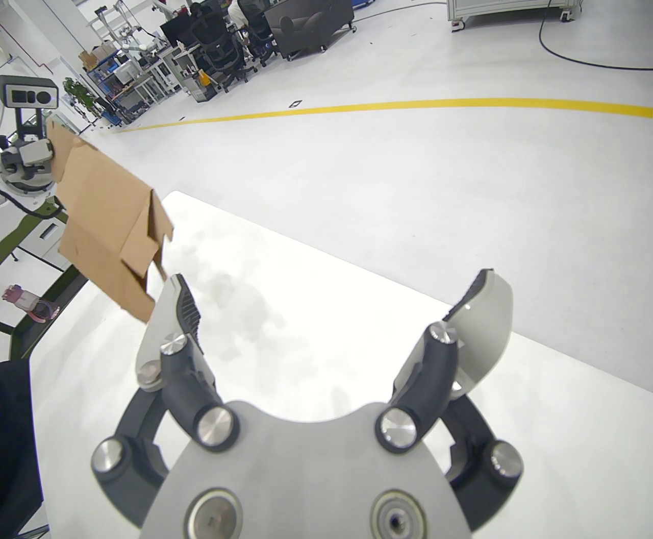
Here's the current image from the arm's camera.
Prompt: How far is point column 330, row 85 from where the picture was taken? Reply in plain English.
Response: I'd estimate 90.2 inches.

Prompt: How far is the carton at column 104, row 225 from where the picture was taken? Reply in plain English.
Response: The depth is 9.6 inches.

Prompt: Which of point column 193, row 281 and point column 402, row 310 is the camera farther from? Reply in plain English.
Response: It's point column 193, row 281.

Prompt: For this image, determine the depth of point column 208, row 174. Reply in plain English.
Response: Approximately 82.8 inches.

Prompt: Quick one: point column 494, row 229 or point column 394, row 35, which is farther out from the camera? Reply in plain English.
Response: Point column 394, row 35 sits farther back.

